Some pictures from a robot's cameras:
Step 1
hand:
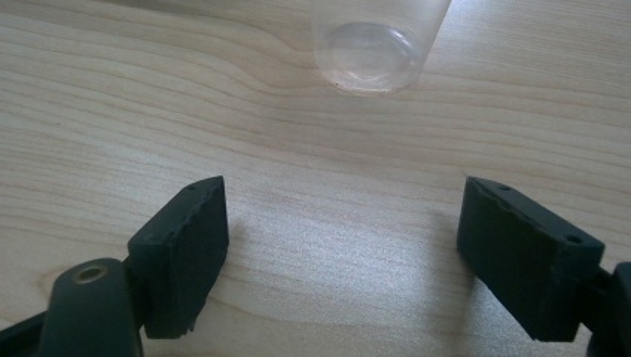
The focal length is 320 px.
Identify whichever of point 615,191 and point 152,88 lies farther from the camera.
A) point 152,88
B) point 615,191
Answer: A
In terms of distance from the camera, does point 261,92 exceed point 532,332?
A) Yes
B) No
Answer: A
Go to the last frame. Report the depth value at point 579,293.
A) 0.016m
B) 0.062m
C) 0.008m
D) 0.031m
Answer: B
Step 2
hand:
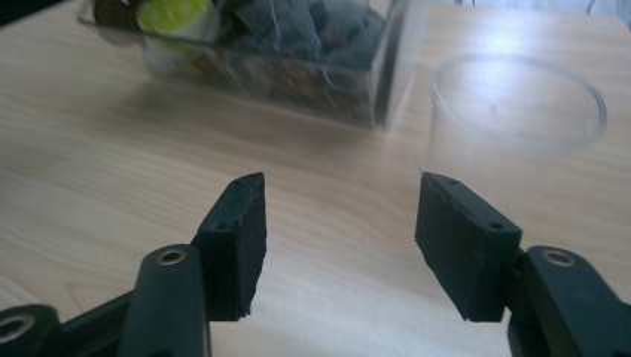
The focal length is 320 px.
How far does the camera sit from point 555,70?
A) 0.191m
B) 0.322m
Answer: B
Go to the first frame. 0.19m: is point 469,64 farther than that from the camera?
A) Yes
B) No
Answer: B
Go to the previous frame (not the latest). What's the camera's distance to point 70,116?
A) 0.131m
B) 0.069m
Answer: A
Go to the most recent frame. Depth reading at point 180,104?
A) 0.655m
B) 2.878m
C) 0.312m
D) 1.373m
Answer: C
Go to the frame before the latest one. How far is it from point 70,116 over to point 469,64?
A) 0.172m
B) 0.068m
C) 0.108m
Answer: A
